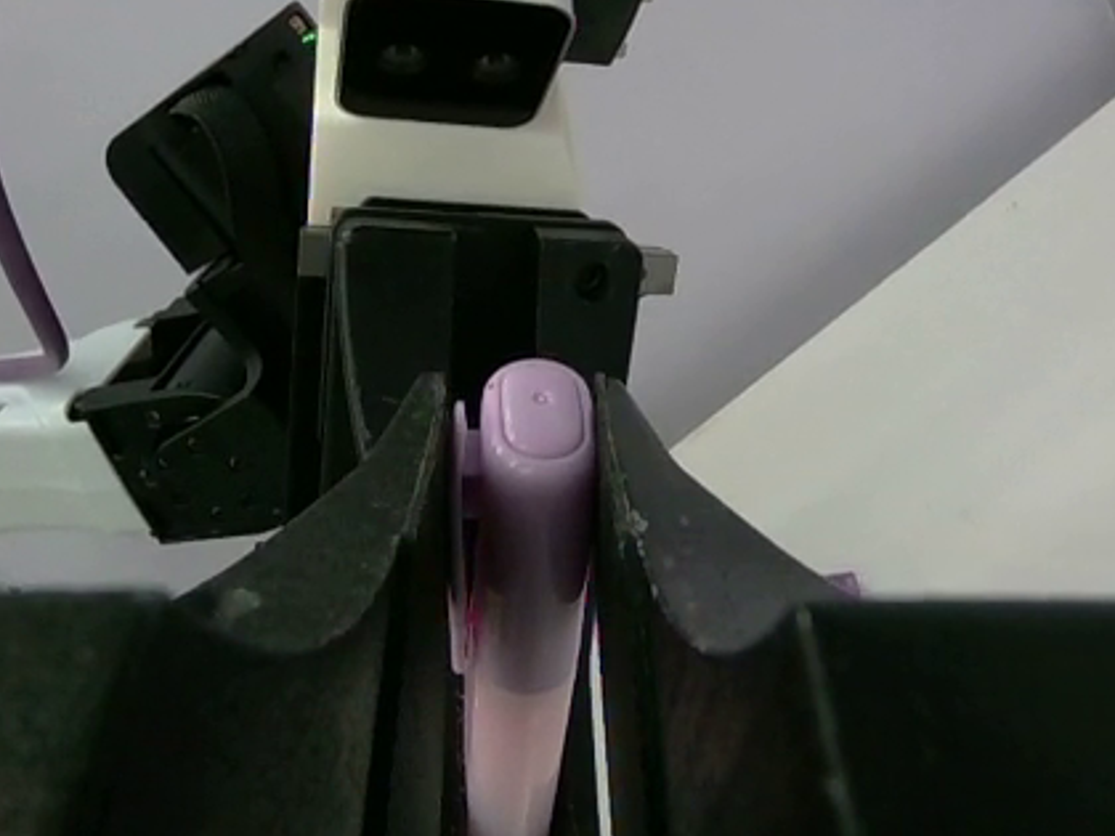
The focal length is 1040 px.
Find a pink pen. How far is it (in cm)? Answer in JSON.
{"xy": [526, 460], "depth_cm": 12.0}
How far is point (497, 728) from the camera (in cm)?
14.6
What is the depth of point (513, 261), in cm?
20.5
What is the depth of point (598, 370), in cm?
19.9
